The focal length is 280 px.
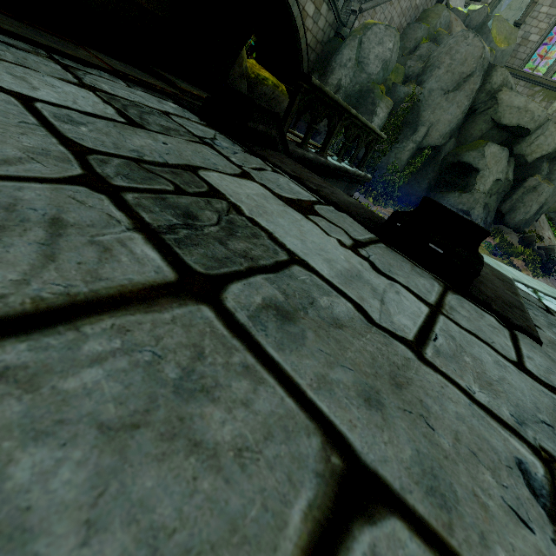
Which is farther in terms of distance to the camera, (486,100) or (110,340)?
(486,100)

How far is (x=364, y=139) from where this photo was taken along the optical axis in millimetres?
6230

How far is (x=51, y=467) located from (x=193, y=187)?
1.17 meters

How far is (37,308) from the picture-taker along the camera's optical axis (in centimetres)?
50

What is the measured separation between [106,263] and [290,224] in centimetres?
100

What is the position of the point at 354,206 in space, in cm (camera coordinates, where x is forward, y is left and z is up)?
(254, -70, 66)

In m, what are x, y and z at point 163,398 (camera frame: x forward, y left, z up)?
(0.47, 0.19, -0.20)

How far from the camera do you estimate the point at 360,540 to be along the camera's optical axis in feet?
1.39

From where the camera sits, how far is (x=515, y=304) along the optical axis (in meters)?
2.15

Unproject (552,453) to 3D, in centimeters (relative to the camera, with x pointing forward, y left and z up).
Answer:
(83, -83, -53)

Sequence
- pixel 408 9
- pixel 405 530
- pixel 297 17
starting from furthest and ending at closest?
pixel 408 9
pixel 297 17
pixel 405 530

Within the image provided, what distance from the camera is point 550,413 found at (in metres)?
1.05

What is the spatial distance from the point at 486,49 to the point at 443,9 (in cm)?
843

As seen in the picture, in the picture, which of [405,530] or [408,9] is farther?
[408,9]

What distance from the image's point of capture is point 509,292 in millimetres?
2459

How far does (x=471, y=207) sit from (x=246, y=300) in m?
16.9

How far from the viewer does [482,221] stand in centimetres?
1530

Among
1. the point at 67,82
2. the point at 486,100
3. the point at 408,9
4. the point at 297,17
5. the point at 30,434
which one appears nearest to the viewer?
the point at 30,434

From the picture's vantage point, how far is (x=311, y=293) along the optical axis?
3.19 feet

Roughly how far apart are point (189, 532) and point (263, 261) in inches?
30.2

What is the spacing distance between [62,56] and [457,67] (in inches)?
694

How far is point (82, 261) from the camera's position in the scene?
64 cm

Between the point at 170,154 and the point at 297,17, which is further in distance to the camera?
the point at 297,17
